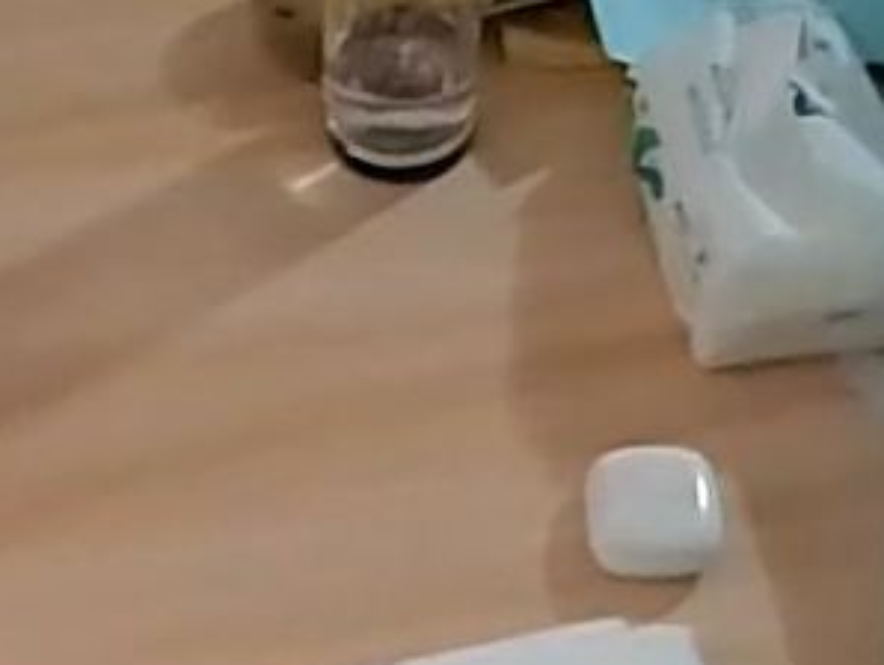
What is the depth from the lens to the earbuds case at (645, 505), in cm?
64.0
